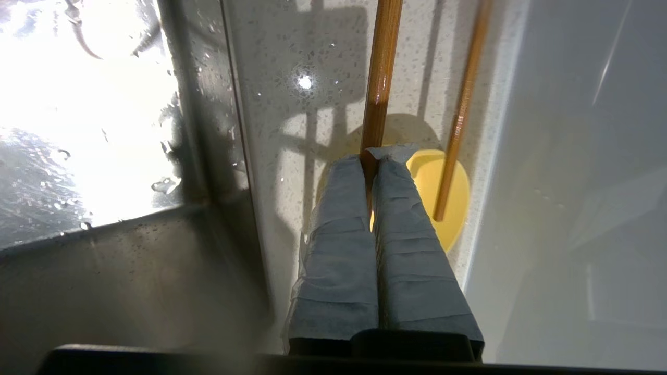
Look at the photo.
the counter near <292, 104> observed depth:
21.3 centimeters.
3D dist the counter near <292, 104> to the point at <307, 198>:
7.3 centimeters.
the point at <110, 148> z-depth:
36.5 centimeters.
